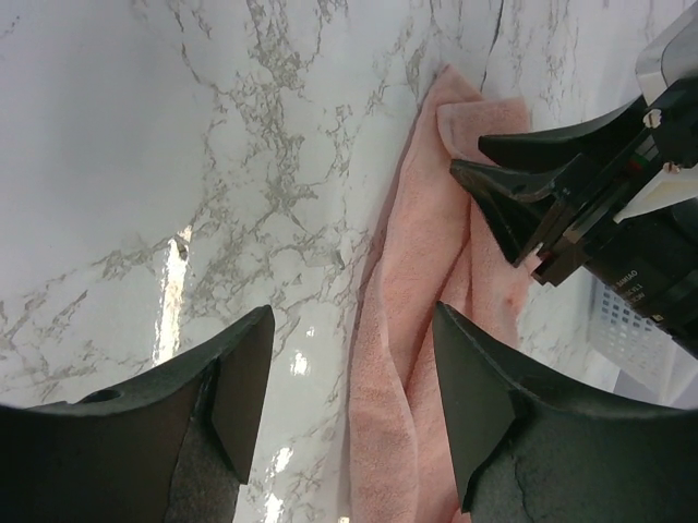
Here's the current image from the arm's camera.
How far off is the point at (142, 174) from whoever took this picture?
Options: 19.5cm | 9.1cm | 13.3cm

19.5cm

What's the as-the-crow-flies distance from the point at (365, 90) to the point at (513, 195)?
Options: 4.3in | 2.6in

4.3in

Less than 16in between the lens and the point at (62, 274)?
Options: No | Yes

Yes

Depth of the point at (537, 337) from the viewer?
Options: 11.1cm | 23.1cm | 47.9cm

47.9cm

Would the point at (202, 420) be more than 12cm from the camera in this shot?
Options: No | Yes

No

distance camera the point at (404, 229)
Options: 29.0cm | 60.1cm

29.0cm

